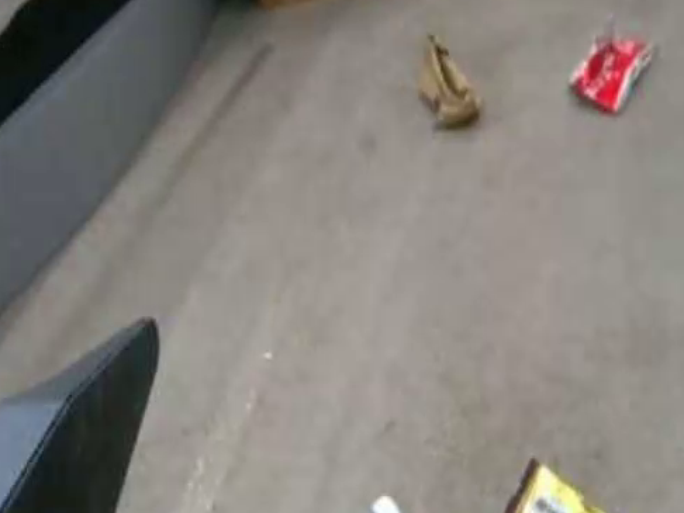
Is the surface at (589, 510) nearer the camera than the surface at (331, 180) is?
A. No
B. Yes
B.
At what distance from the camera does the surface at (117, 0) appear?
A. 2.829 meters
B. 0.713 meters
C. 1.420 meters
C.
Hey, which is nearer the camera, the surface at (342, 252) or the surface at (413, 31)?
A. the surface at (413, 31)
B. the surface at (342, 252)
B.
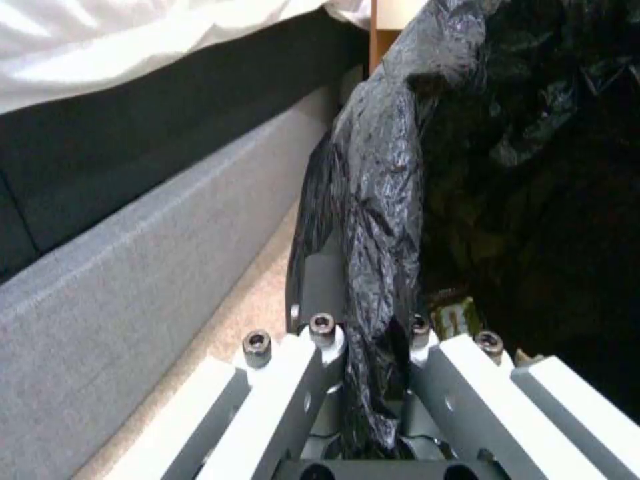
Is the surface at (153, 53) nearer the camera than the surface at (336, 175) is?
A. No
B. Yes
A.
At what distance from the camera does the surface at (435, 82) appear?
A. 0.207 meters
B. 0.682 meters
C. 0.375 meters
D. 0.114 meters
D.
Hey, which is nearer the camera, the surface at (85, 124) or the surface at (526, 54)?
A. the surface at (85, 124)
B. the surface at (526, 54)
B.
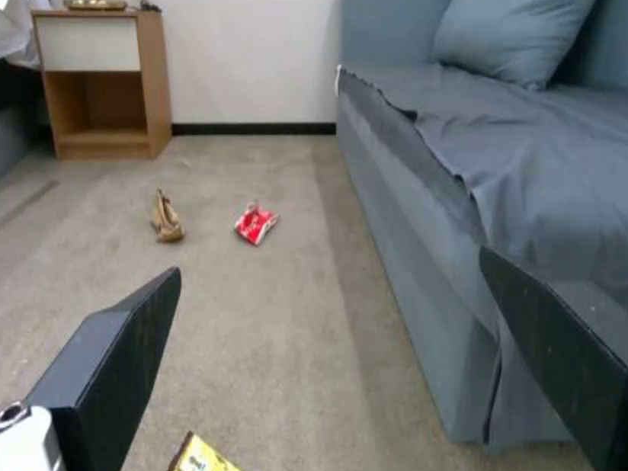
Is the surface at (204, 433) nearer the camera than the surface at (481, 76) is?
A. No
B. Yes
B.
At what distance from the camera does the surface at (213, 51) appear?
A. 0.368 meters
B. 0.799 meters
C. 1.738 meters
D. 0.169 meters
C.
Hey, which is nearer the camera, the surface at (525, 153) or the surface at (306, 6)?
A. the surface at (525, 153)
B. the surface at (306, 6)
A.
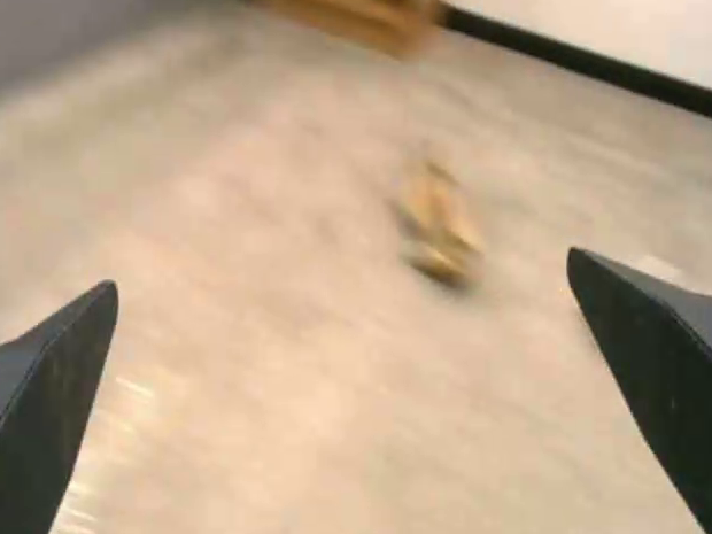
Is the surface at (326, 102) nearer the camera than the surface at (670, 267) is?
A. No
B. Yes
A.
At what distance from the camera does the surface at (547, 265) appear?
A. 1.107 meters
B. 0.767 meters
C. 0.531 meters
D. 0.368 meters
B.
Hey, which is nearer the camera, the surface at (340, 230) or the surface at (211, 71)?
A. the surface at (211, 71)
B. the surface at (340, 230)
B.
